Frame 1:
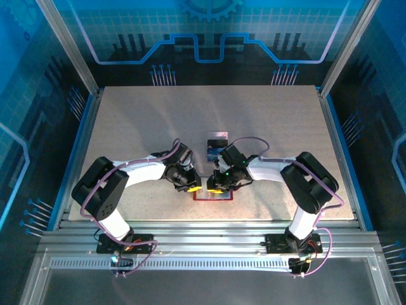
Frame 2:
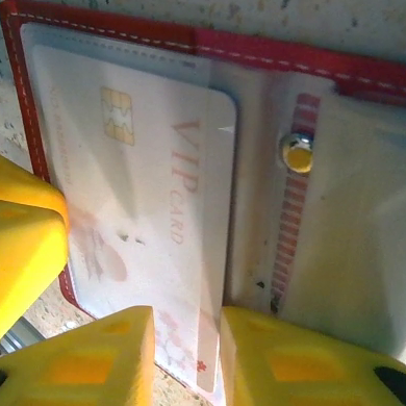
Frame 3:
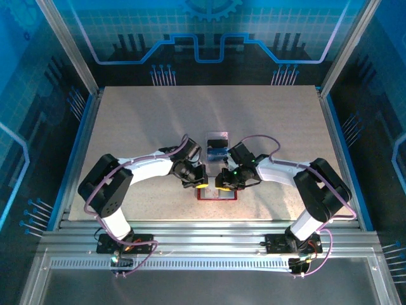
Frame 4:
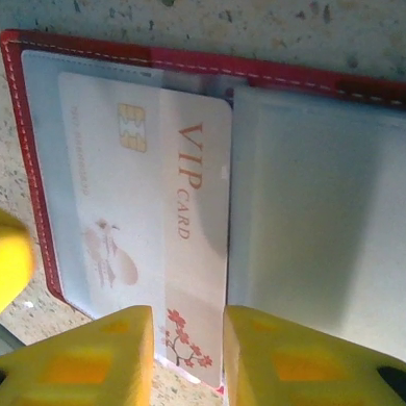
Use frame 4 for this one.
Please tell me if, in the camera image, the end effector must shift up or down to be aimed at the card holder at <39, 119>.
up

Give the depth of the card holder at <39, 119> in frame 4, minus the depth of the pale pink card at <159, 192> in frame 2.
3.4cm

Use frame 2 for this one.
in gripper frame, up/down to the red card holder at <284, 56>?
up: 6.1cm

